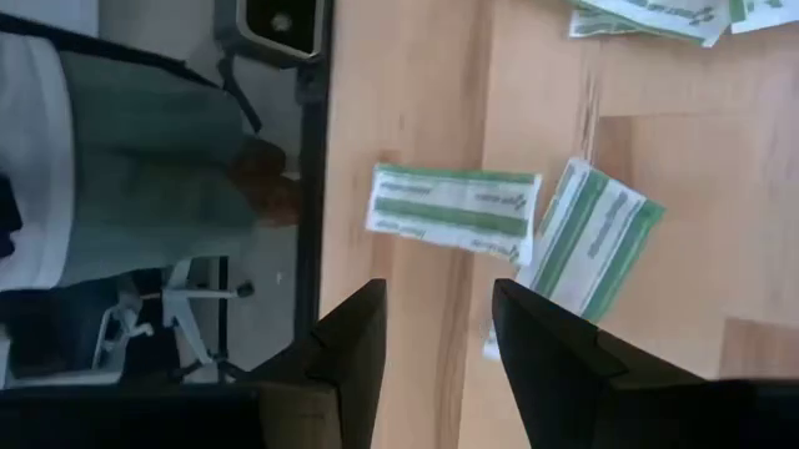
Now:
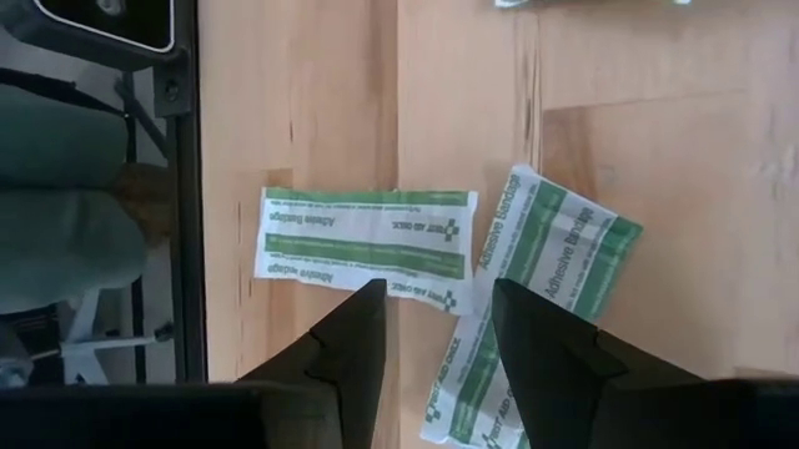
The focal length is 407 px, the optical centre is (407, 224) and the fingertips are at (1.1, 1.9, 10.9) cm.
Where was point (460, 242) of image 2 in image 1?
[525, 212]
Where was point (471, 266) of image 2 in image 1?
[532, 230]
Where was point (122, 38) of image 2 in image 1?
[289, 46]
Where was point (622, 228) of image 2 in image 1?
[649, 209]
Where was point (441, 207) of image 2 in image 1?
[513, 185]
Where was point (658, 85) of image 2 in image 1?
[689, 103]
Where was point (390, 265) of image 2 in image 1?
[471, 225]
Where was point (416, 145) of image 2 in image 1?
[498, 137]
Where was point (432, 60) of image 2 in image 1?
[517, 73]
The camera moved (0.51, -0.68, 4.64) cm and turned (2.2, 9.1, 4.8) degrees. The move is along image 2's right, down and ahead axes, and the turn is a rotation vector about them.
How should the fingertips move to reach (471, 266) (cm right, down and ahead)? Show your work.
Match in image 1: (532, 230)
Lens distortion: small
With the camera's turn undone = (532, 230) rotated by (-2.2, -9.1, -4.8) degrees = (465, 238)
Parallax in y = 238 − 266 = -28 px
Pixels from centre = 238 − 224 = 14 px
Depth = (focal length × move down − pixels from centre × move ahead) / parallax = (407 × (-0.68) − 14 × 4.64) / (-28) = (-276.76 − 64.96) / (-28) = -341.72 / (-28) = 12.2 cm
Right of the camera = (x − centre x) × depth / focal length = (471 − 407) × 12.2 / 407 = 1.9 cm
Down from the camera = (y − centre y) × depth / focal length = (266 − 224) × 12.2 / 407 = 1.3 cm
Offset = (right, down, depth) − fingertips = (1.9, 1.3, 12.2) − (1.1, 1.9, 10.9) = (0.8, -0.6, 1.3) cm
Between the fingers? maybe
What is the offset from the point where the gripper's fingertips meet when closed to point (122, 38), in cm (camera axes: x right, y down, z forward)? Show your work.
Match in image 1: (289, 46)
Lens distortion: small
With the camera's turn undone = (289, 46) rotated by (-2.2, -9.1, -4.8) degrees = (203, 67)
Parallax in x = 203 − 122 = 81 px
Pixels from centre = 203 − 407 = -204 px
Depth = (focal length × move right − pixels from centre × move ahead) / parallax = (407 × 0.51 − (-204) × 4.64) / 81 = (207.57 − (-946.56)) / 81 = 1154.13 / 81 = 14.2 cm
Right of the camera ≈ -10.1 cm
Down from the camera ≈ -6.7 cm
Offset = (right, down, depth) − fingertips = (-10.1, -6.7, 14.2) − (1.1, 1.9, 10.9) = (-11.2, -8.6, 3.3) cm
Between the fingers? no
